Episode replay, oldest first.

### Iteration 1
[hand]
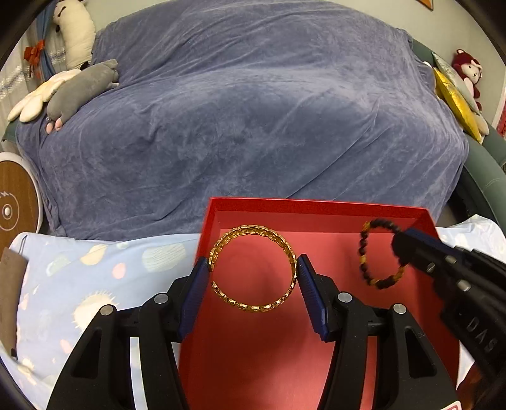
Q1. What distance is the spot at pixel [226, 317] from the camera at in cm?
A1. 14.9 centimetres from the camera.

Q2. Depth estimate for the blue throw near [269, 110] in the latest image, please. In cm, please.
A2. I'd say 47.7 centimetres.

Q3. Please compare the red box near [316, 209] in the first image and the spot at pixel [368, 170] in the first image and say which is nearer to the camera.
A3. The red box near [316, 209] in the first image is in front.


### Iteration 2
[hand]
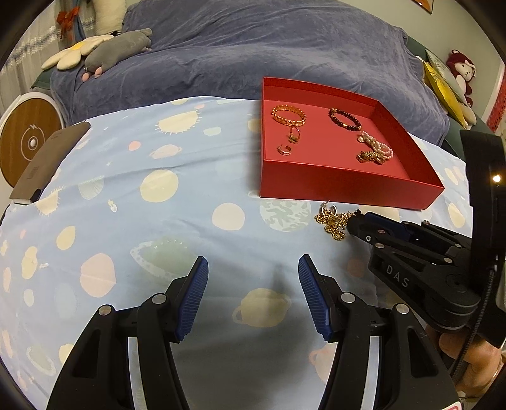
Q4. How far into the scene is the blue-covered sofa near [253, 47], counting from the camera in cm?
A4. Its depth is about 65.6 centimetres.

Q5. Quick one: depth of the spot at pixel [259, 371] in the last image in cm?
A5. I'd estimate 10.6 centimetres.

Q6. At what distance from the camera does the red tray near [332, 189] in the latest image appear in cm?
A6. It's 17.9 centimetres away.


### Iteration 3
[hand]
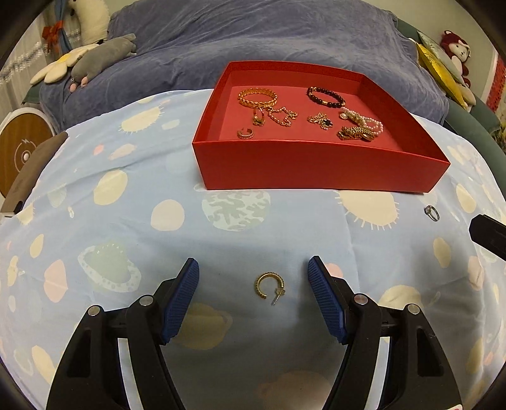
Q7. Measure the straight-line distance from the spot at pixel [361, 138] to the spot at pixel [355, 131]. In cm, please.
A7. It's about 1.6 centimetres.

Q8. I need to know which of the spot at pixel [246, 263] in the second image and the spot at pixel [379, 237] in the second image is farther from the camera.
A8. The spot at pixel [246, 263] in the second image is the more distant one.

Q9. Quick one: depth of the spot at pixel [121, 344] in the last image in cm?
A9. 8.6 centimetres, roughly.


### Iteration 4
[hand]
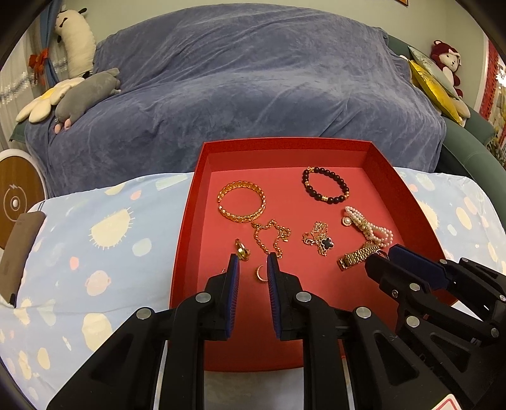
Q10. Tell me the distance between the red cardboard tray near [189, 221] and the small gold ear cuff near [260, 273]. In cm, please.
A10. Looks like 8.0 centimetres.

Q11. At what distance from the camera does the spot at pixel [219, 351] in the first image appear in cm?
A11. I'd estimate 13.0 centimetres.


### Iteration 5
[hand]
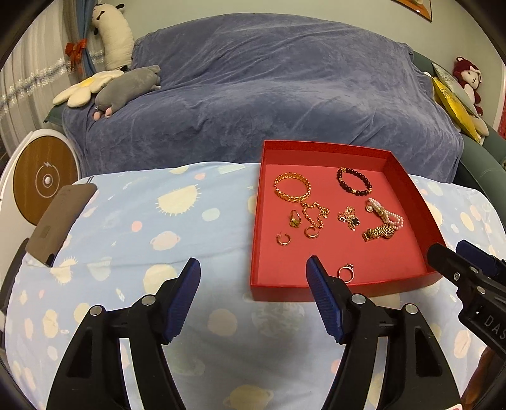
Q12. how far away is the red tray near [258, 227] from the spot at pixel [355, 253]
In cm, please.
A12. Approximately 12.6 centimetres.

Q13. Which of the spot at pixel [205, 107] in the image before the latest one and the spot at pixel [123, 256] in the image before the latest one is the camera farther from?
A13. The spot at pixel [205, 107] in the image before the latest one is farther.


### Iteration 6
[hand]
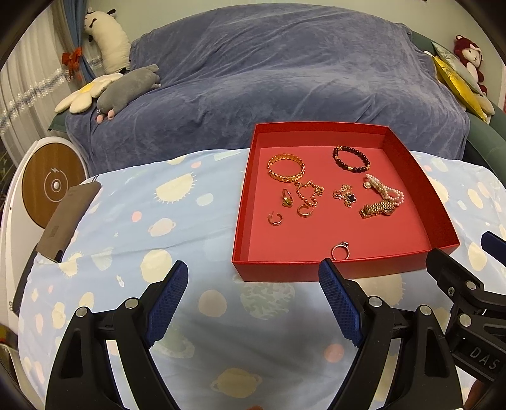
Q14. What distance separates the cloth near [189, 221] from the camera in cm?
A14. The camera is 24.7 centimetres from the cloth near [189, 221].

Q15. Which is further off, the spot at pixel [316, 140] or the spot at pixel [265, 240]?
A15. The spot at pixel [316, 140] is more distant.

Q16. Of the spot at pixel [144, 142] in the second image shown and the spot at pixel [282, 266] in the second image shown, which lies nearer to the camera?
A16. Looks like the spot at pixel [282, 266] in the second image shown.

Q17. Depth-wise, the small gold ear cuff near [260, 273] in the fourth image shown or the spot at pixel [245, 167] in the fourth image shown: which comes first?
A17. The small gold ear cuff near [260, 273] in the fourth image shown is closer.

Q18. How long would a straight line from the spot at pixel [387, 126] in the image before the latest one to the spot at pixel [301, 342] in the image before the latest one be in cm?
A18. My estimate is 83.9 centimetres.

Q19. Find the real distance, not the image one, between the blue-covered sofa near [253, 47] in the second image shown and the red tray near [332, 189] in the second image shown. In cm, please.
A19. approx 87.1 centimetres

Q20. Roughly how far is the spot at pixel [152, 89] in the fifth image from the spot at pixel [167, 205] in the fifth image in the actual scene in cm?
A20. 103.2 centimetres or so.

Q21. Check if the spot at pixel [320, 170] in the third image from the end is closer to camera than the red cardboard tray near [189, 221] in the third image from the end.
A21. no

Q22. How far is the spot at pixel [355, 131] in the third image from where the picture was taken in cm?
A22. 19.5 centimetres, roughly.

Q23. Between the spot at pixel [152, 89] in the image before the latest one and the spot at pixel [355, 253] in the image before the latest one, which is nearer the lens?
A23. The spot at pixel [355, 253] in the image before the latest one is the nearer one.

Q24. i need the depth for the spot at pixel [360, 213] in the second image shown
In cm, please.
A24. Roughly 19.0 centimetres from the viewpoint.

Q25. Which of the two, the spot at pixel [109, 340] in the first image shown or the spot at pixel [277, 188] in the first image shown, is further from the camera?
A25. The spot at pixel [277, 188] in the first image shown is more distant.

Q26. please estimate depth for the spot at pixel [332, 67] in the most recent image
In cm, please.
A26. That's 72.2 centimetres.

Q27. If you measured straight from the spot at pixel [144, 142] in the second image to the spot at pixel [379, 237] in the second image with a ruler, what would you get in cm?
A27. Just about 29.9 centimetres.

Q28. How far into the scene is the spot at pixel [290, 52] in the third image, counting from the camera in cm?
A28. Roughly 53.9 centimetres.

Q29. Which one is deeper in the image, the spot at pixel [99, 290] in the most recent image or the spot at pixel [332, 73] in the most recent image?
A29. I'd go with the spot at pixel [332, 73] in the most recent image.

